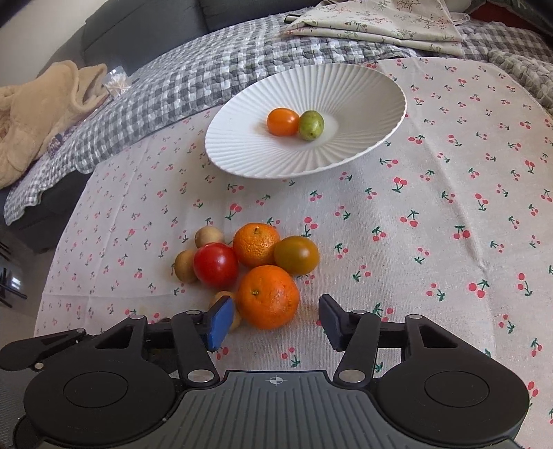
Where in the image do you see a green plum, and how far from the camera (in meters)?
(311, 124), 0.244 meters

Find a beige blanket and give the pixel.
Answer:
[37,110]

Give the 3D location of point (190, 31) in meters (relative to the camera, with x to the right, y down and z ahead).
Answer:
(-0.304, -0.734, 0.650)

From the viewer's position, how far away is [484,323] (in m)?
0.125

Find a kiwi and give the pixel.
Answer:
[235, 321]

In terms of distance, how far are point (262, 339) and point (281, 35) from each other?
493mm

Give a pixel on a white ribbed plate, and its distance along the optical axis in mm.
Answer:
[363,93], 248 mm

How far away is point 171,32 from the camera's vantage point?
0.644 meters

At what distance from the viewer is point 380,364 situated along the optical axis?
141mm

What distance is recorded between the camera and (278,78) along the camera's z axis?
0.986 feet

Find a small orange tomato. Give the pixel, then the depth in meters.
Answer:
(282,122), 0.260 meters

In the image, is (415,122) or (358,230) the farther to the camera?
(415,122)

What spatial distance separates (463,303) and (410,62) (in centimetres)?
32.9

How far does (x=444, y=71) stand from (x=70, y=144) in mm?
870

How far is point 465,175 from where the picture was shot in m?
0.185

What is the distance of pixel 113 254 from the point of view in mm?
287

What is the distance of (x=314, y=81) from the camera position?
0.286 metres

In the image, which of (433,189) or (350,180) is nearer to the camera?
(433,189)

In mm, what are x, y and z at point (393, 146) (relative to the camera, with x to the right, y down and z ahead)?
(117, -93, 229)

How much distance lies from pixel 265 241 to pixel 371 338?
125mm

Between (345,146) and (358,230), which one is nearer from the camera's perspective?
(358,230)

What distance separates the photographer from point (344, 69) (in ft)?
0.877
